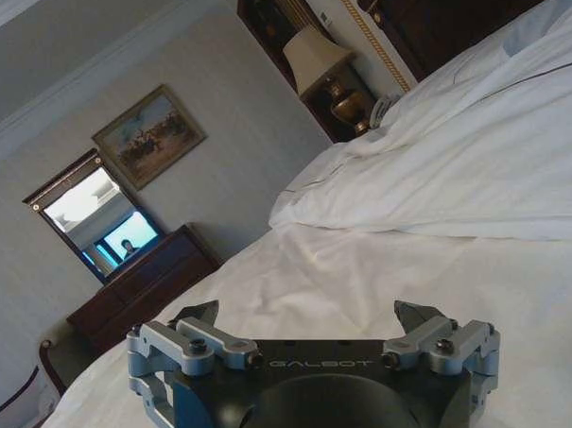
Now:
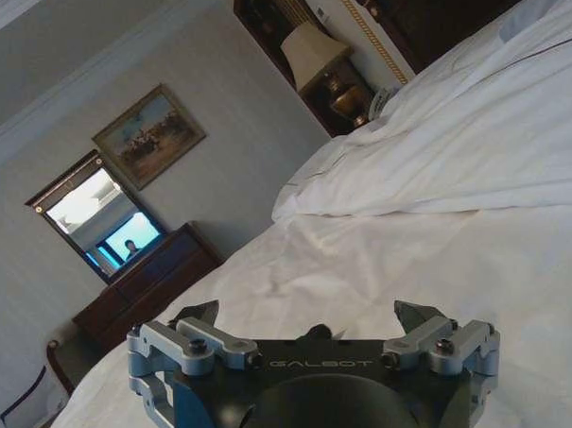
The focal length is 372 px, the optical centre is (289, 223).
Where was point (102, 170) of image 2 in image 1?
[101, 169]
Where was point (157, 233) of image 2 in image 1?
[155, 234]
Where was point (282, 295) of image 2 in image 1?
[271, 312]
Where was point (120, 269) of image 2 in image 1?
[117, 269]
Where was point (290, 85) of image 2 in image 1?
[292, 88]
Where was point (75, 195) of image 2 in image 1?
[73, 193]
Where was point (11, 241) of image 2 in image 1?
[8, 238]
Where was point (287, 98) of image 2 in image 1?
[289, 102]
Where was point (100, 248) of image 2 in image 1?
[98, 246]
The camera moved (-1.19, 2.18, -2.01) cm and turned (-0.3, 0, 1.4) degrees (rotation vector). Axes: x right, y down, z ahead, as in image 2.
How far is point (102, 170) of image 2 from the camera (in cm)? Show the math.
Same point in image 1: (101, 169)
Lens distortion: small
Corrected for the turn = (101, 169) rotated by (0.3, 0, -1.4) degrees = (100, 172)
Disparity in x = 100 - 102 = -2 px, too small to triangulate
Estimated depth ≈ 326.0 cm
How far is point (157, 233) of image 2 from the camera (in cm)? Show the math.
Same point in image 1: (155, 234)
Lens distortion: small
Corrected for the turn = (155, 234) rotated by (0.3, 0, -1.4) degrees = (155, 235)
Disparity in x = 155 - 157 = -2 px, too small to triangulate
Estimated depth ≈ 335.3 cm
